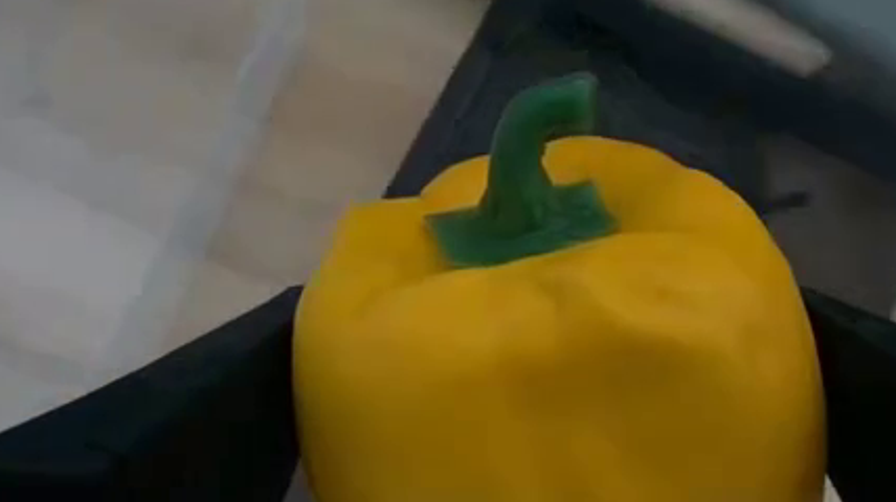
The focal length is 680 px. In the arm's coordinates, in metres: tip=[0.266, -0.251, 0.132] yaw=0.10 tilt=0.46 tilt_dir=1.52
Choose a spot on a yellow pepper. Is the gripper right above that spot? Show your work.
Yellow pepper: at (564, 364)
Going straight down, the gripper lands at: (561, 314)
Offset right in the picture ≈ -0.005 m
Offset up in the picture ≈ -0.002 m
Picture right, in the arm's axes = (cos(yaw), sin(yaw)) = (cos(0.10), sin(0.10)) = (0.995, 0.100)
Picture up, in the arm's axes = (-sin(yaw), cos(yaw)) = (-0.100, 0.995)
Move = offset right · picture right + offset up · picture up = -0.005 · (0.995, 0.100) + (-0.002) · (-0.100, 0.995) = (-0.005, -0.002) m
Goal = tip + move = (0.266, -0.251) + (-0.005, -0.002) = (0.261, -0.253) m
Distance to move = √((-0.005)² + (-0.002)²) = 0.005 m
Lined up (within 0.02 m)? 0.005 < 0.02, so yes
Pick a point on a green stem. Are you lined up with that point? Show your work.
Green stem: at (530, 176)
Going straight down, the gripper lands at: (561, 314)
Offset right in the picture ≈ -0.007 m
Offset up in the picture ≈ 0.019 m
Picture right, in the arm's axes = (cos(yaw), sin(yaw)) = (cos(0.10), sin(0.10)) = (0.995, 0.100)
Picture up, in the arm's axes = (-sin(yaw), cos(yaw)) = (-0.100, 0.995)
Move = offset right · picture right + offset up · picture up = -0.007 · (0.995, 0.100) + 0.019 · (-0.100, 0.995) = (-0.009, 0.018) m
Goal = tip + move = (0.266, -0.251) + (-0.009, 0.018) = (0.257, -0.233) m
Distance to move = √((-0.009)² + 0.018²) = 0.02012 m
Lined up (within 0.02 m)? 0.02012 ≥ 0.02, so no
